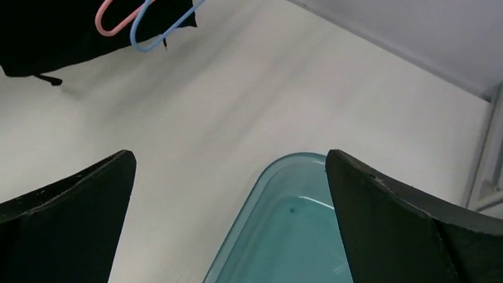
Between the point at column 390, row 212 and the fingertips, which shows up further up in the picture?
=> the fingertips
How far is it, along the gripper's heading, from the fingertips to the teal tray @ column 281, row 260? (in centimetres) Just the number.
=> 5.4
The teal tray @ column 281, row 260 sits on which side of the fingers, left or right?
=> right
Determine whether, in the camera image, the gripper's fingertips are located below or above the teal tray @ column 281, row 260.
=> above
